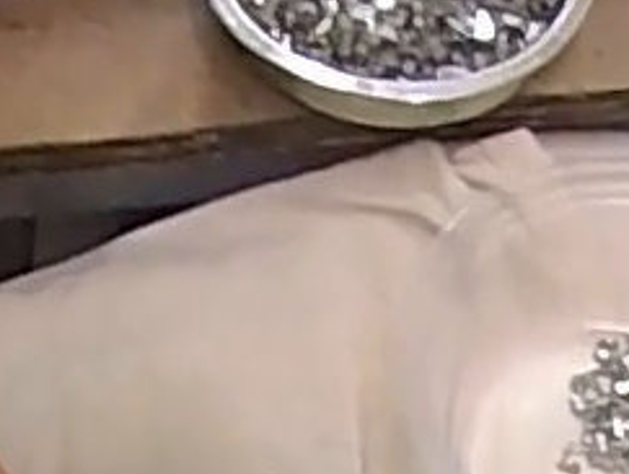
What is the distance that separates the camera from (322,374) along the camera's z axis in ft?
1.40

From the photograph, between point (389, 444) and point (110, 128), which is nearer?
point (389, 444)

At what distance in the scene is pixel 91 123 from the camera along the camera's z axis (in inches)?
18.11

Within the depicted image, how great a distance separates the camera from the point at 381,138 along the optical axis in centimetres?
45.2

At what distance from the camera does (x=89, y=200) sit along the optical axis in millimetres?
482

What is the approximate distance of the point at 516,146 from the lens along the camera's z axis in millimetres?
468

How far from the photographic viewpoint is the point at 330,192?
18.49 inches

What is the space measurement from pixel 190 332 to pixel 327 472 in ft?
0.20

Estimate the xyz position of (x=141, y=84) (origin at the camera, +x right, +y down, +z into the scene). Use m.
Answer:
(-0.055, -0.049, 0.467)

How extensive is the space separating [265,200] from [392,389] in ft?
0.28

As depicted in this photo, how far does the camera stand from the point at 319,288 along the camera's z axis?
448 mm

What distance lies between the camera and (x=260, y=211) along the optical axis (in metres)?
0.47

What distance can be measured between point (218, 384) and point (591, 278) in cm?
11.6

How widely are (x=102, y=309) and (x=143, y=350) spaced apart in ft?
0.06

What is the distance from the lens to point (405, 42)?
1.481ft

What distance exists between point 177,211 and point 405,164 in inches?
3.13

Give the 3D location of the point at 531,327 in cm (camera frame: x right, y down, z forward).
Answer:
(6.6, 2.8, 43.7)

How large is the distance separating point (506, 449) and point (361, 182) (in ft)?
0.33

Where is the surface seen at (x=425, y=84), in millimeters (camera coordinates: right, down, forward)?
(33, -46, 430)
